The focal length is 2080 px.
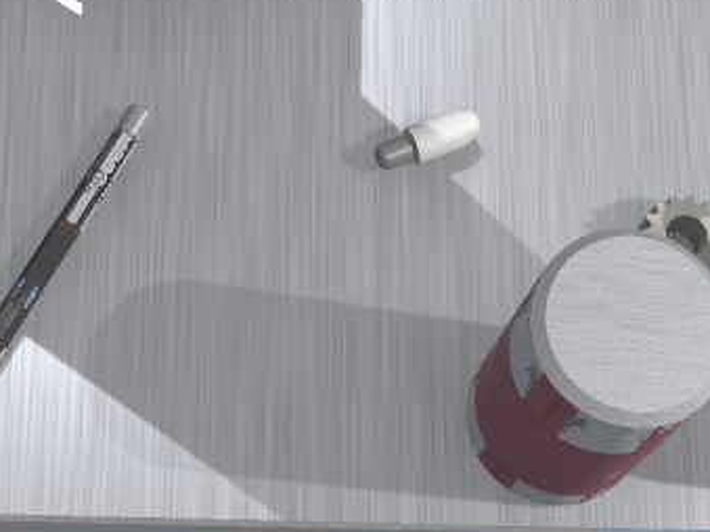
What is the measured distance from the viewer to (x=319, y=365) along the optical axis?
2.506 feet

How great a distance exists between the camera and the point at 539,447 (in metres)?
0.697

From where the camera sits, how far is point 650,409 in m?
0.645

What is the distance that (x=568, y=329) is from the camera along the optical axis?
2.133 feet

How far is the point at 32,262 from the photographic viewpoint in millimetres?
753
